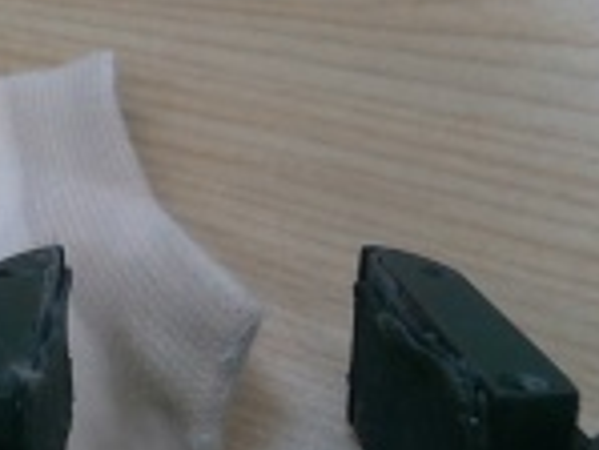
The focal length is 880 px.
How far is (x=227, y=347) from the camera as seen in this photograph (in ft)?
0.34

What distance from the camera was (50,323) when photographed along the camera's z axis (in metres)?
0.08

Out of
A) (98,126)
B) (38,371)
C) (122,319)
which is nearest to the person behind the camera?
(38,371)

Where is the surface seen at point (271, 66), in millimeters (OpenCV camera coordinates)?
(-5, -26, 147)

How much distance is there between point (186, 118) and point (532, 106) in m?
0.05

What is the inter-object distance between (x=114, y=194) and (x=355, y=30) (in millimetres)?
56

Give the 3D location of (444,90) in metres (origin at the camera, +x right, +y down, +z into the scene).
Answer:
(0.021, -0.021, 0.142)

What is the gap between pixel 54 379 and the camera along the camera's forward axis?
0.08m

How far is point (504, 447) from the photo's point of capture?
0.07 m

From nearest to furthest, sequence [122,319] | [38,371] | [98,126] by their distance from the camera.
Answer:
1. [38,371]
2. [122,319]
3. [98,126]

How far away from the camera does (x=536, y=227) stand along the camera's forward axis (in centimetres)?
12.8

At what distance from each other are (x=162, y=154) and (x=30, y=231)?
31 millimetres

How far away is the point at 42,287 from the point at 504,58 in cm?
8.9

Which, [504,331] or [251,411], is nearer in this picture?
[504,331]

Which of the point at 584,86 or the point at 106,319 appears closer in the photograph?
the point at 106,319

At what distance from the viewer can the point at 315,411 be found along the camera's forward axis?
114 mm

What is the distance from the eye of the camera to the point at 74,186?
0.383 ft

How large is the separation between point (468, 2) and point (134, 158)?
0.201ft

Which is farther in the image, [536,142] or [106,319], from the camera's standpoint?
[536,142]

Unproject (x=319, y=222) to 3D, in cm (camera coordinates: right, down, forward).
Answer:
(0.2, 0.0, 13.0)

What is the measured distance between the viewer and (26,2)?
0.16 m

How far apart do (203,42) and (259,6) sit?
0.01m

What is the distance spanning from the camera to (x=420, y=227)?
129 millimetres
